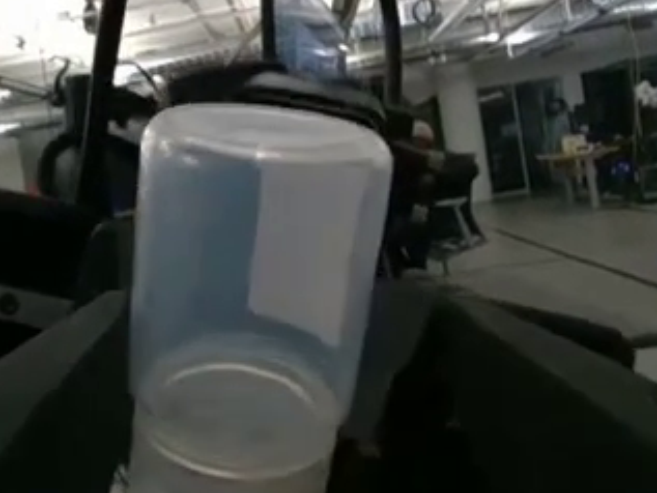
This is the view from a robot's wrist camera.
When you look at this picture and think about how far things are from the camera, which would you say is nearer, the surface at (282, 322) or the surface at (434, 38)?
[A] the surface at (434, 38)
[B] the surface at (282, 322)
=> [B] the surface at (282, 322)
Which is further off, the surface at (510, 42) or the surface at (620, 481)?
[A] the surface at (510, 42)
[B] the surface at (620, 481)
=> [A] the surface at (510, 42)
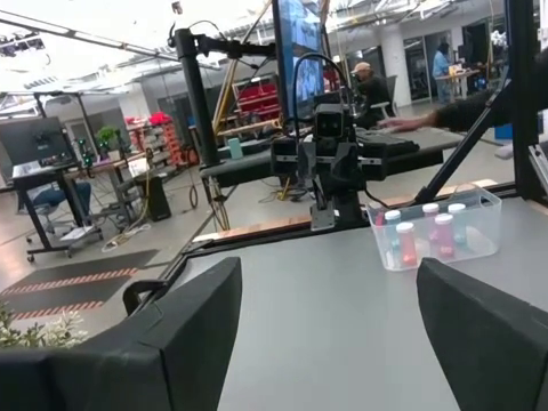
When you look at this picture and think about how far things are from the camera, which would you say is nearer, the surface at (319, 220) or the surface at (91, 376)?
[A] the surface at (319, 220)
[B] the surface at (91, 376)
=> [B] the surface at (91, 376)
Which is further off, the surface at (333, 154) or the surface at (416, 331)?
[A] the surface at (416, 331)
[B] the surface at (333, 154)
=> [B] the surface at (333, 154)
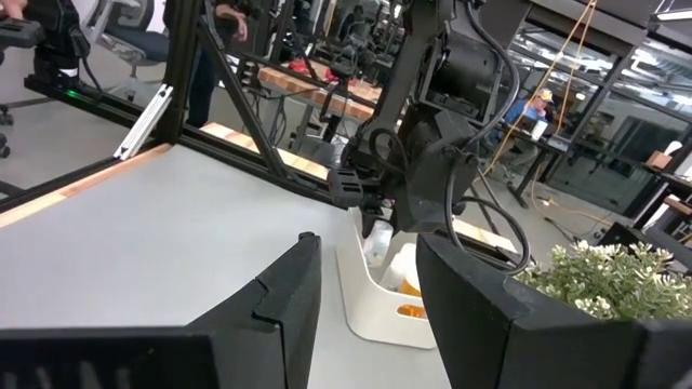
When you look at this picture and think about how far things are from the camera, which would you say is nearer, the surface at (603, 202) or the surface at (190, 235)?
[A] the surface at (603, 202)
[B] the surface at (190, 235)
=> [B] the surface at (190, 235)
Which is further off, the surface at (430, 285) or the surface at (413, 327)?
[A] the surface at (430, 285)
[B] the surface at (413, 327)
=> [B] the surface at (413, 327)
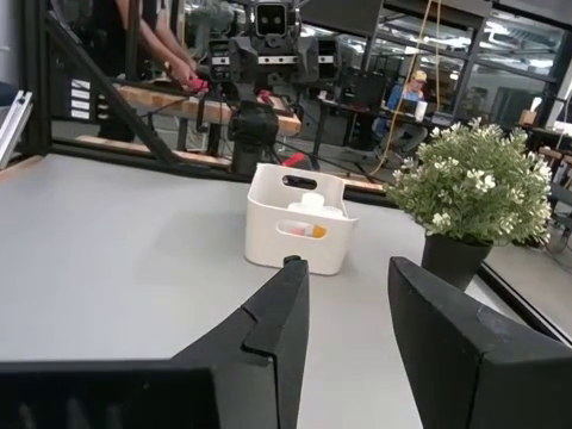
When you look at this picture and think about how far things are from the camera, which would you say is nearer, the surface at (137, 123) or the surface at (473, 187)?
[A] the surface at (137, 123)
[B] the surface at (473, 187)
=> [B] the surface at (473, 187)
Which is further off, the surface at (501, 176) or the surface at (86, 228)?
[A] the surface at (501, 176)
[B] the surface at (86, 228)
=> [B] the surface at (86, 228)
